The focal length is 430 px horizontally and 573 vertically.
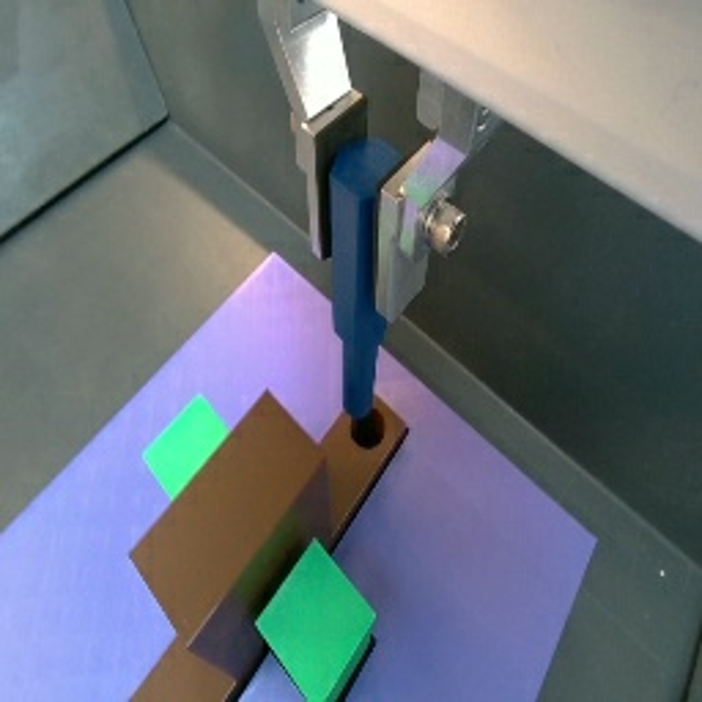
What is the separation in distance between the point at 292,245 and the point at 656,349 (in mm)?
267

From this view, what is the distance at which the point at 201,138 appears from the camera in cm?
42.5

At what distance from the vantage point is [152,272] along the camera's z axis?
359 millimetres

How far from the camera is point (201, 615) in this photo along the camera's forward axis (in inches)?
4.92

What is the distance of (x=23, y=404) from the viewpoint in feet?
1.003

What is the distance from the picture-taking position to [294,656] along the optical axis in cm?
14.2

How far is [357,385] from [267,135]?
233 mm

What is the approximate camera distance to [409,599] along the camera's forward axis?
0.200 meters

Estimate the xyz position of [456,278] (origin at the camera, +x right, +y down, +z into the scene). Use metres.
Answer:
(0.079, -0.038, 0.299)

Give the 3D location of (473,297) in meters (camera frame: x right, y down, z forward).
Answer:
(0.090, -0.028, 0.296)

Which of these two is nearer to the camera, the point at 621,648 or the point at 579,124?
the point at 579,124

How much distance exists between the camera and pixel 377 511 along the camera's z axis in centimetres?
21.9

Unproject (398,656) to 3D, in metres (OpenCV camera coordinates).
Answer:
(0.025, 0.103, 0.190)

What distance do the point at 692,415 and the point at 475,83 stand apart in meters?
0.241

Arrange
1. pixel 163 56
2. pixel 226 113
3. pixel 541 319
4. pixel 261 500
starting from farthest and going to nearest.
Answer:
pixel 163 56 > pixel 226 113 > pixel 541 319 > pixel 261 500

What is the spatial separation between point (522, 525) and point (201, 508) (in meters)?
0.159

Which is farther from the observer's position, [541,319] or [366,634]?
[541,319]

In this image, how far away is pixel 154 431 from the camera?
0.777ft

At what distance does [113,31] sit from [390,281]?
17.07 inches

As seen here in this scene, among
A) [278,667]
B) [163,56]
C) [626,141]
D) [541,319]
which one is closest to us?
[626,141]

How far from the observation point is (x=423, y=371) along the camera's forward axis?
317 millimetres

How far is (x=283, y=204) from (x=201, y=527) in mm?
283

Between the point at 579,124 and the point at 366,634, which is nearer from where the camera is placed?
the point at 579,124
